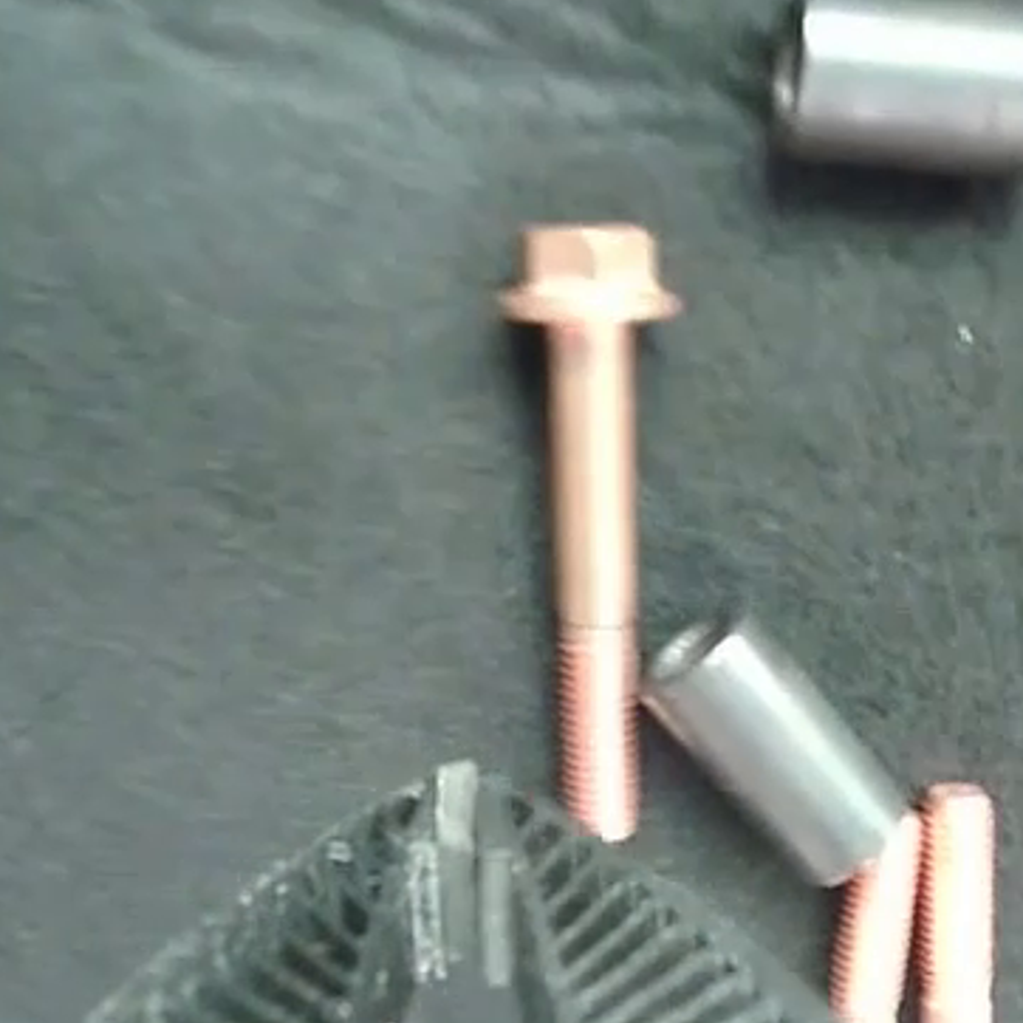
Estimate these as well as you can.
(1) Tell me how wide the slanted sleeve is.
Solution: about 0.7in
(2) Tell me the distance from the camera to the slanted sleeve.
Solution: about 5.9in
(3) How far do you reckon the single bolt at (589, 515) is from the slanted sleeve at (775, 747)?
Solution: about 1.4in
